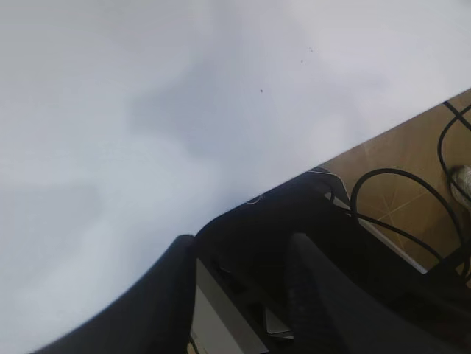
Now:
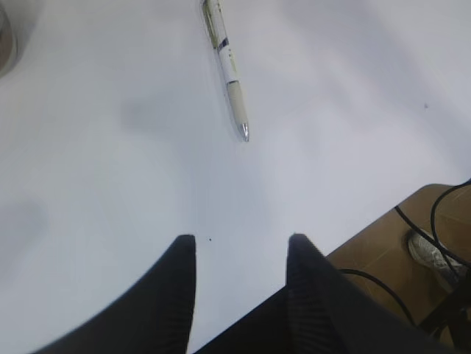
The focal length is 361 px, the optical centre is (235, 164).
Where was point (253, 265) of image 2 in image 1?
[307, 128]
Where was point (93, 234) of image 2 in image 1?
[134, 65]
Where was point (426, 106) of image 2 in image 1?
out of view
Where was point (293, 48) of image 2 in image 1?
out of view
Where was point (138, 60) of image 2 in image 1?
out of view
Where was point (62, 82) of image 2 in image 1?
out of view
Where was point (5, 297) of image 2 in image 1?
[39, 118]
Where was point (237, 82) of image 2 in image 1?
out of view
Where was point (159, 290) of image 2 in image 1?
on the gripper
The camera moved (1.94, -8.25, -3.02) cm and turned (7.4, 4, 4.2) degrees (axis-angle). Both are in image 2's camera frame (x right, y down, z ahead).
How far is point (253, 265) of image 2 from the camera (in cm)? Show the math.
Same point in image 1: (307, 128)
Lens distortion: small
With the camera's turn undone = (307, 128) rotated by (-7.4, -4, -4.2) degrees = (280, 171)
Parallax in y = 171 − 265 = -94 px
Pixels from centre = 171 − 164 = 7 px
Depth = (focal length × move down − pixels from centre × move ahead) ÷ parallax = (361 × (-8.25) − 7 × (-3.02)) ÷ (-94) = (-2978.25 − (-21.14)) ÷ (-94) = -2957.11 ÷ (-94) = 31.5 cm
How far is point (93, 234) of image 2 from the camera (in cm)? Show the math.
Same point in image 1: (134, 65)
Lens distortion: small
With the camera's turn undone = (134, 65) rotated by (-7.4, -4, -4.2) degrees = (104, 120)
Parallax in y = 120 − 234 = -114 px
Pixels from centre = 120 − 164 = -44 px
Depth = (focal length × move down − pixels from centre × move ahead) ÷ parallax = (361 × (-8.25) − (-44) × (-3.02)) ÷ (-114) = (-2978.25 − 132.88) ÷ (-114) = -3111.13 ÷ (-114) = 27.3 cm
